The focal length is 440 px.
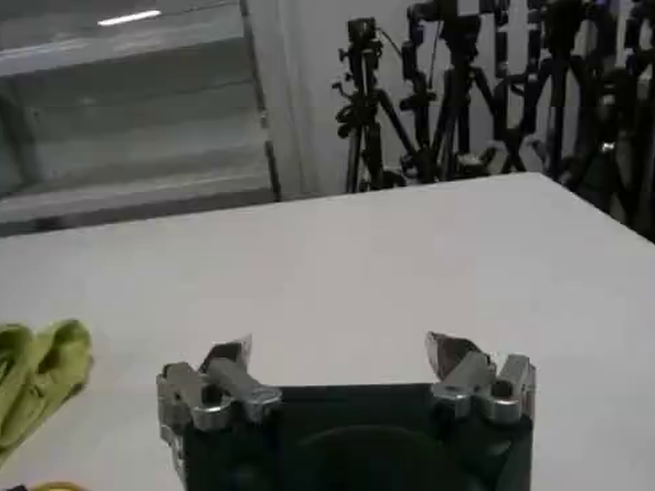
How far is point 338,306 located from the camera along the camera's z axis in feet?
1.307

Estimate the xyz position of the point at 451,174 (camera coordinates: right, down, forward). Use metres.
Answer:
(0.348, -0.199, 1.241)

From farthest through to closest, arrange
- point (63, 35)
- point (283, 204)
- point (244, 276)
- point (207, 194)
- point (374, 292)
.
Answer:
point (63, 35)
point (207, 194)
point (283, 204)
point (244, 276)
point (374, 292)

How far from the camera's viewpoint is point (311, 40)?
5.019 ft

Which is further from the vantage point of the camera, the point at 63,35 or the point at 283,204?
the point at 63,35

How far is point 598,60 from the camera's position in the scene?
105.1cm

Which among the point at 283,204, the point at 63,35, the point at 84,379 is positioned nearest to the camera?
the point at 84,379

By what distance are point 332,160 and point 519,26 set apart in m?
0.776

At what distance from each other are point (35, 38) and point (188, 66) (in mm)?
502

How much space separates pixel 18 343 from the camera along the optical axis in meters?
0.320

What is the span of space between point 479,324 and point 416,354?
0.198ft

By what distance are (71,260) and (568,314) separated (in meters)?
0.596

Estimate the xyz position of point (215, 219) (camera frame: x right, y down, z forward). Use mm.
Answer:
(-170, -39, 674)

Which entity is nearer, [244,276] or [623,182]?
[244,276]

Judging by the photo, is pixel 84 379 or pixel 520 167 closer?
pixel 84 379

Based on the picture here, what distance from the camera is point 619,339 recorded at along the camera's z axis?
0.303m

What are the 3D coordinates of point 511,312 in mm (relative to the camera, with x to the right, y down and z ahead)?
(148, 54, 351)

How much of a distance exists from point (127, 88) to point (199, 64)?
10.04 inches

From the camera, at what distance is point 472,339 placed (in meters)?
0.328

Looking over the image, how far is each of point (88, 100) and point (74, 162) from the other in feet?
0.730

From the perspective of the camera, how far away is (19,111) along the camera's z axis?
1477 mm

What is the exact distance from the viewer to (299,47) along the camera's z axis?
1.534 m

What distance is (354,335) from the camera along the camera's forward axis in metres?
0.353
